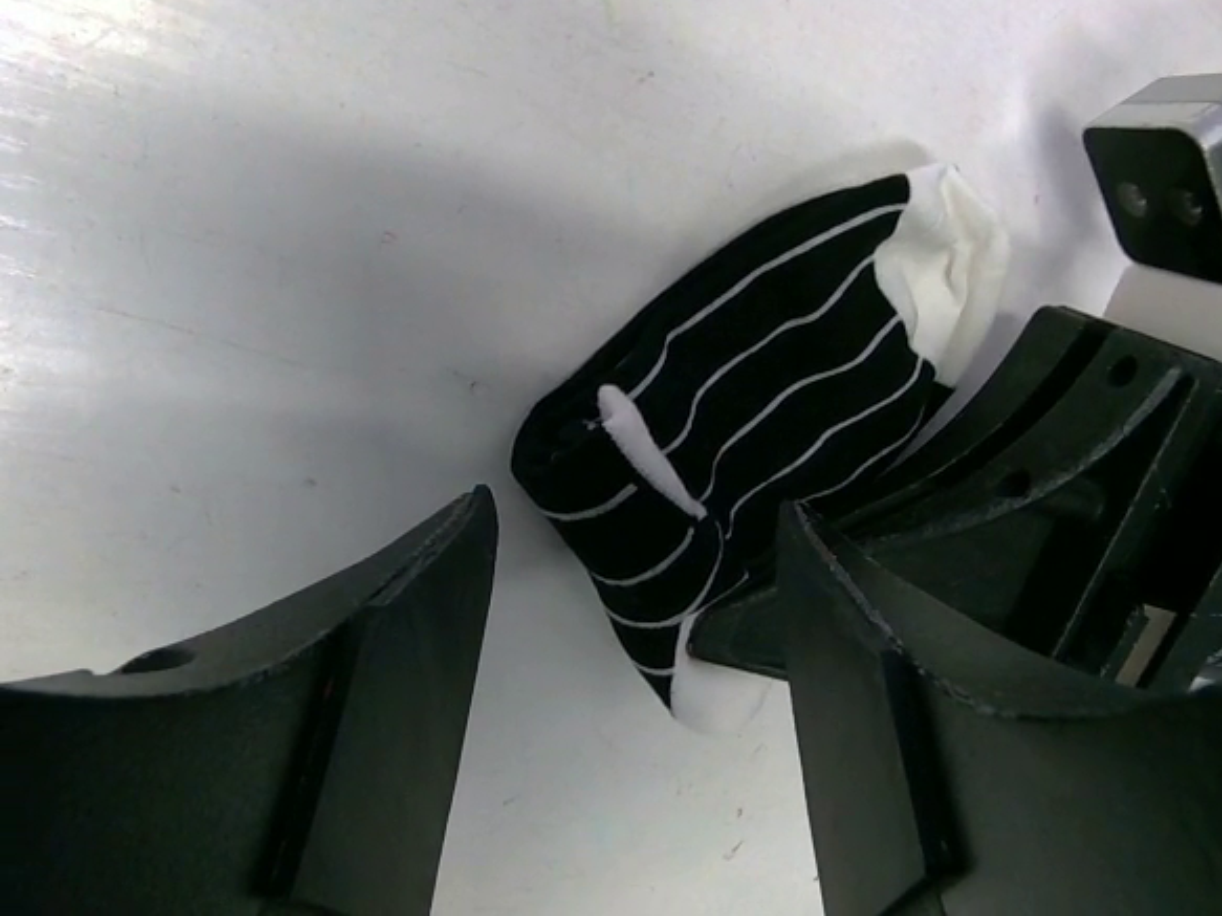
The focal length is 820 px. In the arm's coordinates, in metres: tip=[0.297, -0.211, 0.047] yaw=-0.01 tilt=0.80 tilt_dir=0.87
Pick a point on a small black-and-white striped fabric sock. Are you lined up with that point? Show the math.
Small black-and-white striped fabric sock: pixel (770, 382)
Spot straight below the gripper: (570, 471)
Gap right in the image ~ 0.052 m
Gap up in the image ~ 0.013 m
Image right, in the arm's axes = (cos(yaw), sin(yaw)) = (cos(-0.01), sin(-0.01)) = (1.000, -0.010)
Image up, in the arm's axes = (-sin(yaw), cos(yaw)) = (0.010, 1.000)
Move = gap right * image right + gap up * image up = 0.052 * (1.000, -0.010) + 0.013 * (0.010, 1.000) = (0.052, 0.012) m
Goal = tip + move = (0.297, -0.211) + (0.052, 0.012) = (0.349, -0.199) m
Distance to move = sqrt(0.052**2 + 0.012**2) = 0.053 m
Lined up (within 0.02 m)? 0.053 >= 0.02, so no
